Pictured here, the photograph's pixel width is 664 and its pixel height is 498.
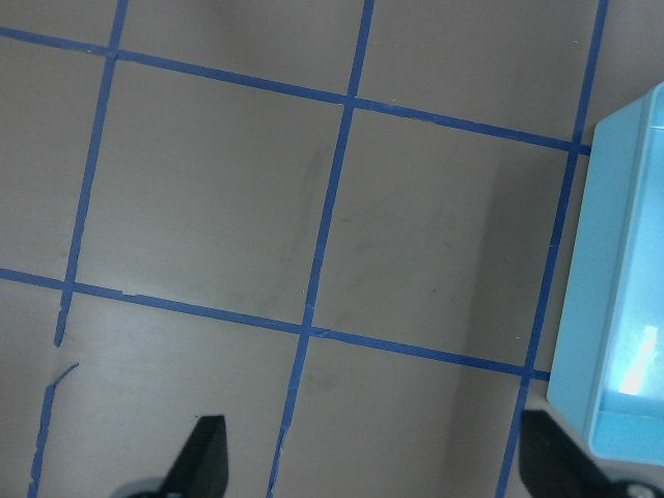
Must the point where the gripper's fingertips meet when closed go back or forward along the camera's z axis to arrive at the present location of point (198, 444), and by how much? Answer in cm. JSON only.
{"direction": "back", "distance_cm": 3.4}

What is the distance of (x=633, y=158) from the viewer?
1.354ft

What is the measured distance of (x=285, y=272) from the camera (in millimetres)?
499

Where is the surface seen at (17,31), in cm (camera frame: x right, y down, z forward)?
(-31.8, -21.8, 48.0)

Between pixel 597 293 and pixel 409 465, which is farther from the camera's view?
pixel 409 465

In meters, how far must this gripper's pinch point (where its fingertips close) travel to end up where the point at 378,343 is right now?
0.349

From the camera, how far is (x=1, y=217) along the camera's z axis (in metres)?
0.490

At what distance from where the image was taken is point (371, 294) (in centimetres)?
50.2

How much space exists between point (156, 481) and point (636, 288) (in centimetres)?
54.5

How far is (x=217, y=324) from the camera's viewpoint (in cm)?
50.0

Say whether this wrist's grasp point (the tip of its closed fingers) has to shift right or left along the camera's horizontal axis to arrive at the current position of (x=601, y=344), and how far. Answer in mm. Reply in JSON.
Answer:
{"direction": "right", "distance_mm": 220}

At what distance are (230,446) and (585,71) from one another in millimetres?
536

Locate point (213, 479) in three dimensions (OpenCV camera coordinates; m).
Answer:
(-0.032, 0.062, 0.129)

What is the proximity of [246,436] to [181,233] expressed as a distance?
0.729 ft

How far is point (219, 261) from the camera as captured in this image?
0.497 metres

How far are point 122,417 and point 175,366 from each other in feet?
0.255

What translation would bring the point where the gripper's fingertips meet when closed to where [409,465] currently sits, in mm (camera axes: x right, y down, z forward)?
(68, 172, 352)

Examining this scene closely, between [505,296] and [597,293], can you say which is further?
[505,296]

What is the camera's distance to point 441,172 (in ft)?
1.630

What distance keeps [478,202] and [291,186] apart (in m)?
0.194

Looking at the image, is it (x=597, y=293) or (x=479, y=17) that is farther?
(x=479, y=17)

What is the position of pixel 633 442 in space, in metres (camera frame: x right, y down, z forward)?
(0.288, 0.186, 0.461)

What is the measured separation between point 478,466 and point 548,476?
435mm

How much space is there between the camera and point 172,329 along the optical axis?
499 mm

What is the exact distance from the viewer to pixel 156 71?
485mm
